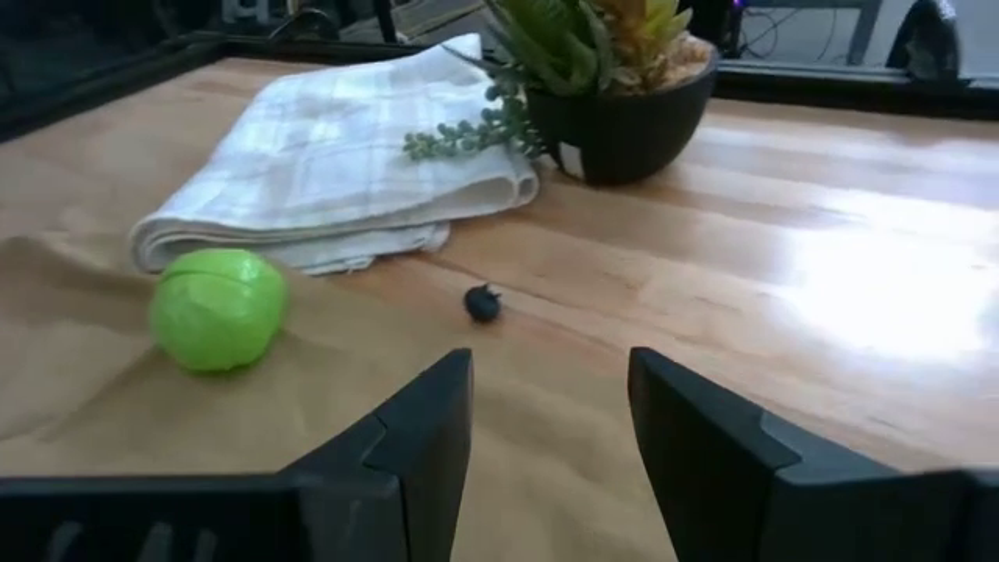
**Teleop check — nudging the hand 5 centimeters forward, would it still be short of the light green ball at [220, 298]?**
Yes.

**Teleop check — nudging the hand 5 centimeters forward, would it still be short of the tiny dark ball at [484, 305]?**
Yes.

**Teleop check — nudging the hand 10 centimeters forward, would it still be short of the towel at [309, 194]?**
Yes.

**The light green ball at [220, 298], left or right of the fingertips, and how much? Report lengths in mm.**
119 millimeters left.

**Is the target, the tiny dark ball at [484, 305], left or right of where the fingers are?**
Left.

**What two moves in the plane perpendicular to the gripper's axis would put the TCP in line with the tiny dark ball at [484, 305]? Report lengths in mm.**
20 millimeters left and 27 millimeters down.

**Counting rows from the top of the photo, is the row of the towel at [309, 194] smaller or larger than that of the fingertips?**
Smaller.

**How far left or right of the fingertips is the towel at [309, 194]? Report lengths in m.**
0.117 meters left.

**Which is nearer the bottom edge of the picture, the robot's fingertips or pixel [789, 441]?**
Pixel [789, 441].

